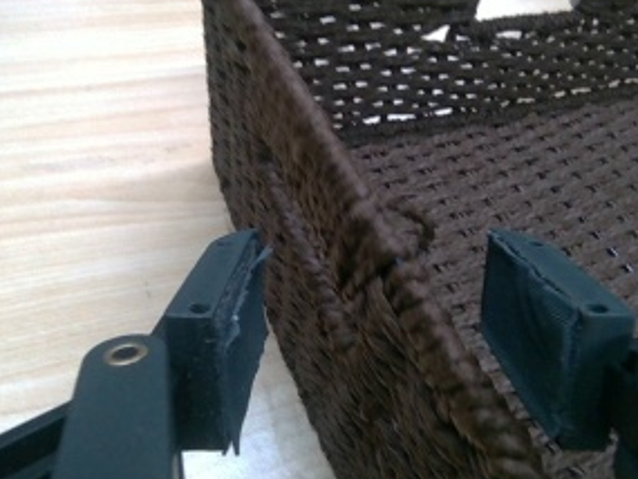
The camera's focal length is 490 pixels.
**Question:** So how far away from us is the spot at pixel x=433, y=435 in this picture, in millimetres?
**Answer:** Estimated at 82 millimetres.

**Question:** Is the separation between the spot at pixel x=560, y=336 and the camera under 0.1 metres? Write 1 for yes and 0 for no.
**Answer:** 1

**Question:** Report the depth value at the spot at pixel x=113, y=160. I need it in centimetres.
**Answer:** About 27.8 centimetres from the camera.

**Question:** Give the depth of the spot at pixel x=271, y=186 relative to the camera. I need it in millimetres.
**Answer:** The depth is 176 millimetres.

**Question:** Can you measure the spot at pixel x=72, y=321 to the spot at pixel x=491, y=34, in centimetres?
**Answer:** Around 26.5 centimetres.

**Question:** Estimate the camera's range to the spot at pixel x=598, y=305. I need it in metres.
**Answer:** 0.072 metres.

